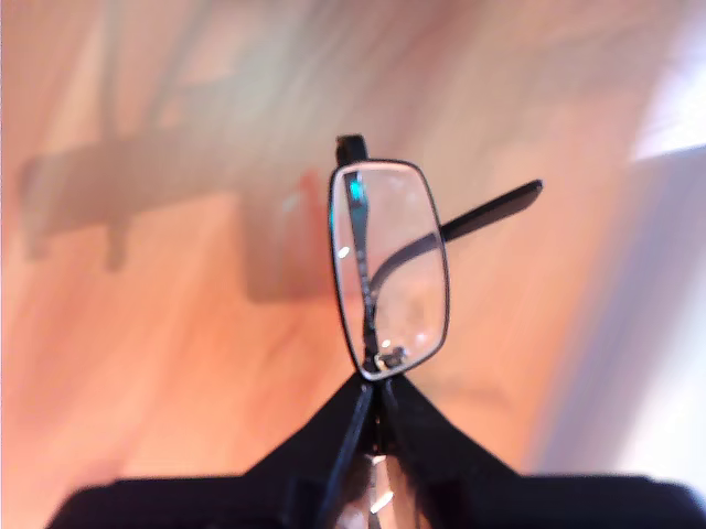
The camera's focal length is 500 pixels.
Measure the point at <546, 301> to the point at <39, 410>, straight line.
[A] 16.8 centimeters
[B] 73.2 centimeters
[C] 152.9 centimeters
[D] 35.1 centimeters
A
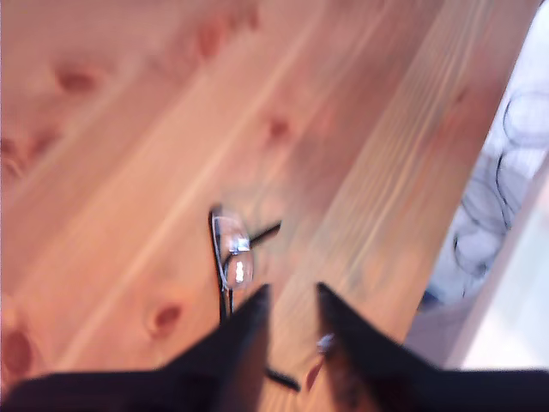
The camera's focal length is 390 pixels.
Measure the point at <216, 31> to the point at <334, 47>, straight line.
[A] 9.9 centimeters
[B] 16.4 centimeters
A
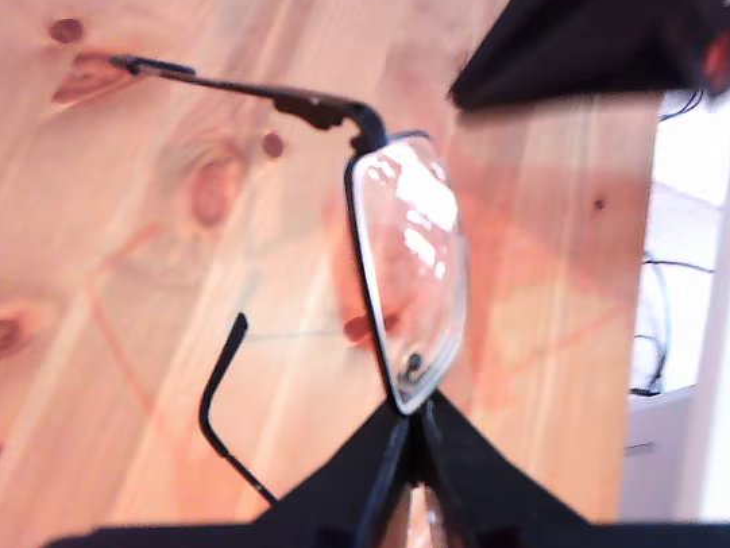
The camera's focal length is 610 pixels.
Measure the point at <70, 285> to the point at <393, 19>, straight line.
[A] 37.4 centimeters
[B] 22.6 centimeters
B
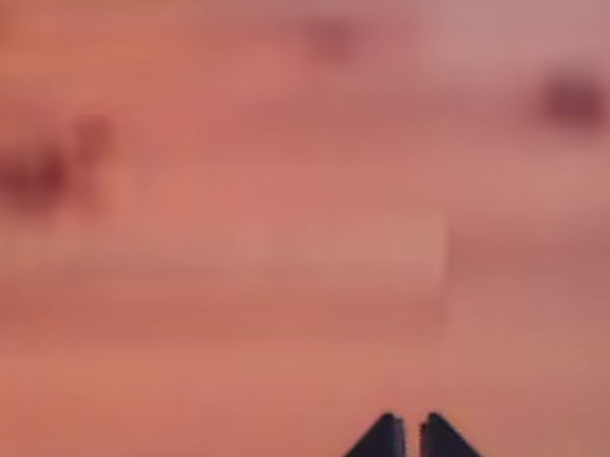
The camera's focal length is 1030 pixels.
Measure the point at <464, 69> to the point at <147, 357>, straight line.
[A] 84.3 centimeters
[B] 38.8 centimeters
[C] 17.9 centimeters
C
